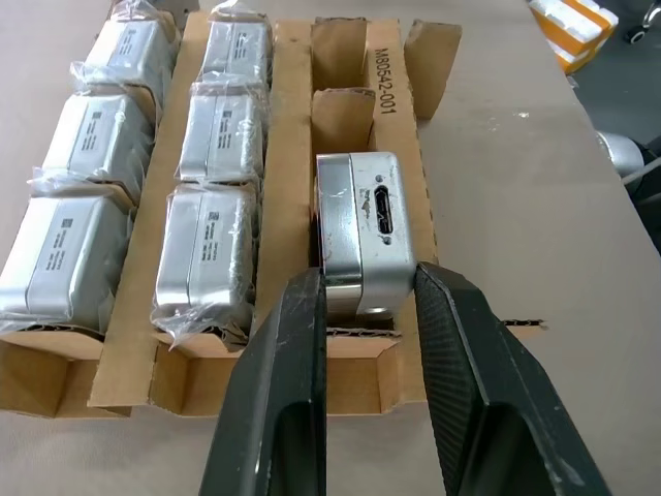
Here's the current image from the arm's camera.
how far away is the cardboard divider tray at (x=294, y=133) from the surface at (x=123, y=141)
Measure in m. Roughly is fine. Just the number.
0.06
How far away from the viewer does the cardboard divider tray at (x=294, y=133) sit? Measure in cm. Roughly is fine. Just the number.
16
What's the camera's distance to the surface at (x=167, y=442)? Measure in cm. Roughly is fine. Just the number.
14
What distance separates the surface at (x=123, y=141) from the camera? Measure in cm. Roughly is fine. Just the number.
15
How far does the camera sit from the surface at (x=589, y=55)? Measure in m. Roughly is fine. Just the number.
1.32
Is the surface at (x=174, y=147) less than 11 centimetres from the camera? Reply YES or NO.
NO
